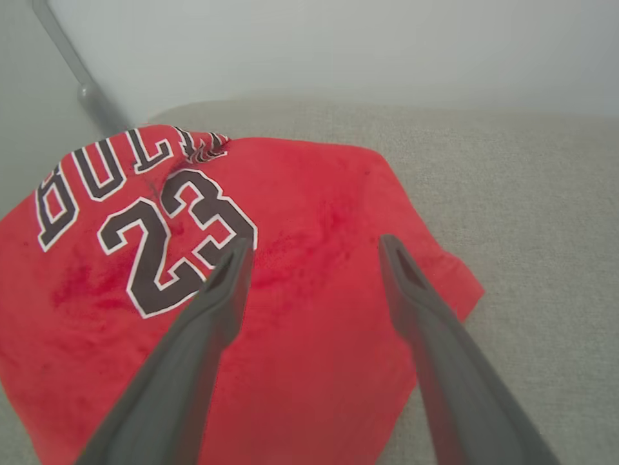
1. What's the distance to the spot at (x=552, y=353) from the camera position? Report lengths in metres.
0.181 meters
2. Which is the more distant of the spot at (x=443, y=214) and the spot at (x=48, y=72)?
the spot at (x=48, y=72)
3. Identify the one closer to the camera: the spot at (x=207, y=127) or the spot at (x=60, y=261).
the spot at (x=60, y=261)
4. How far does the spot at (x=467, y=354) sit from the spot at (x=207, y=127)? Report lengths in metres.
0.345 meters
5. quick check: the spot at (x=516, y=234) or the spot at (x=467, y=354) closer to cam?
the spot at (x=467, y=354)
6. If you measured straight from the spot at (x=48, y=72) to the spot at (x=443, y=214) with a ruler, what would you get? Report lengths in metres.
0.610 meters
